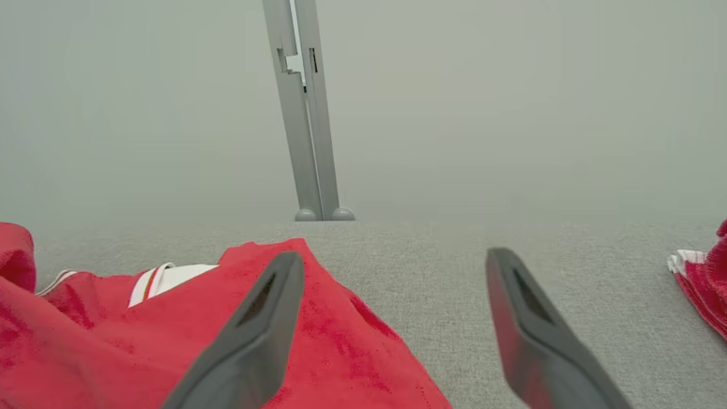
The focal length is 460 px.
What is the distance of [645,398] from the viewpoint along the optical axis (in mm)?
236

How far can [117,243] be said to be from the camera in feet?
1.52

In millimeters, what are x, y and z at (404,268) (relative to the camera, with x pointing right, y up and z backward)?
(34, -52, -370)

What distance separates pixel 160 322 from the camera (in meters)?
0.29

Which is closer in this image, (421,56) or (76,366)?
(76,366)

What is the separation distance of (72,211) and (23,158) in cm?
12.5

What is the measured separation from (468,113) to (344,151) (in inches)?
8.06

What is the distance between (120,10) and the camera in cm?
71.6

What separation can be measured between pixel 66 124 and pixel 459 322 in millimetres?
803

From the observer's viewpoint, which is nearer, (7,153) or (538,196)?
(538,196)

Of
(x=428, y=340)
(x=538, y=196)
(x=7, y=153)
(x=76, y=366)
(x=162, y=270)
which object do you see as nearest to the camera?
(x=76, y=366)

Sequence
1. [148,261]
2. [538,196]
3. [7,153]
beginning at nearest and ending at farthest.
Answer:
[148,261] → [538,196] → [7,153]

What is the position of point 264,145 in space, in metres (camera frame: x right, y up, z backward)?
(-0.164, 0.097, -0.776)

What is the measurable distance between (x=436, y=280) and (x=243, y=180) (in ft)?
1.76

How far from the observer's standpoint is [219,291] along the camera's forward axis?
30.7 centimetres

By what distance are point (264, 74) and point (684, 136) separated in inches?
25.07

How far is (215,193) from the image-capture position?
2.713ft

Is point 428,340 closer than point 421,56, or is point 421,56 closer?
point 428,340

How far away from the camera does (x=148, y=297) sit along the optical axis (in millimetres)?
330

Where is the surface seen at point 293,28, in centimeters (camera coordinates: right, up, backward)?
(-10.2, 25.8, -69.1)

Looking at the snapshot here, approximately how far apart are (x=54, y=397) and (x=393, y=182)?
0.59 meters

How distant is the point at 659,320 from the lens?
0.29 meters

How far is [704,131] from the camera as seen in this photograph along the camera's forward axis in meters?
0.66
